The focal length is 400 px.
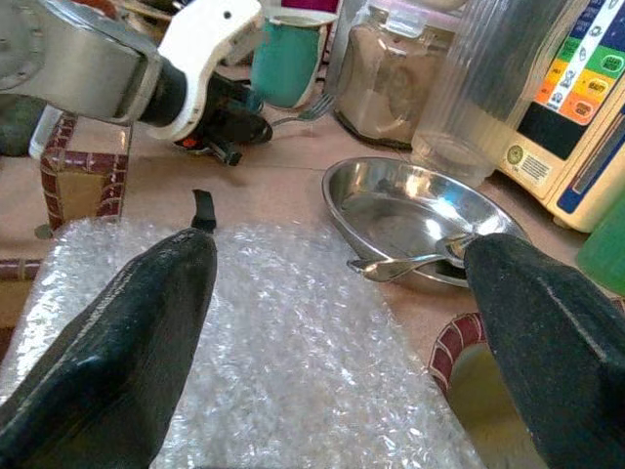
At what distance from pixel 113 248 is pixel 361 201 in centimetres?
19.0

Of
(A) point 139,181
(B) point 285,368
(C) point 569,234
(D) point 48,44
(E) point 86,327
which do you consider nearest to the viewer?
(E) point 86,327

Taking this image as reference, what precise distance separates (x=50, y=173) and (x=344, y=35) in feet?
1.228

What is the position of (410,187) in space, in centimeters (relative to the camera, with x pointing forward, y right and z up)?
(34.3, 8.7, 3.7)

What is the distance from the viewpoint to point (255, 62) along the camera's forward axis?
1.522 ft

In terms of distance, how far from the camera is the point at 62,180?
29.2cm

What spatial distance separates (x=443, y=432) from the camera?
6.15 inches

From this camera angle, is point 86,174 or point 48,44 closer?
point 48,44

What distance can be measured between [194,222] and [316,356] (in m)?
0.127

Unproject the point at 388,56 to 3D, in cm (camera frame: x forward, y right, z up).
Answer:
(39.3, 7.7, 17.4)

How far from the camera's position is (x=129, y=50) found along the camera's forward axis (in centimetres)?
22.4

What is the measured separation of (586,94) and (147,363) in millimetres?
402

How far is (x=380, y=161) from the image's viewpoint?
1.115ft

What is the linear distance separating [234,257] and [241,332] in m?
0.053

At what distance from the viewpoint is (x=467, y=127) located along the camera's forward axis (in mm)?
378

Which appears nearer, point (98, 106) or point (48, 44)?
point (48, 44)

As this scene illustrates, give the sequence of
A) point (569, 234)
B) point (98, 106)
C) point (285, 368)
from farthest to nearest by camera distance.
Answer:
point (569, 234), point (98, 106), point (285, 368)

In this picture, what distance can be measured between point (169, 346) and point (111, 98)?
0.699 ft

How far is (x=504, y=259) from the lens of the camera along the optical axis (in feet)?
0.271

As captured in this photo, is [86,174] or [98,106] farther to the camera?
[86,174]

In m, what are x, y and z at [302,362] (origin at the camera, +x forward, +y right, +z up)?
(0.170, -0.004, -0.058)

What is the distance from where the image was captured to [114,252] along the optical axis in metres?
0.203

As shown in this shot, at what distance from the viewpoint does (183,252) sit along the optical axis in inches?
3.23
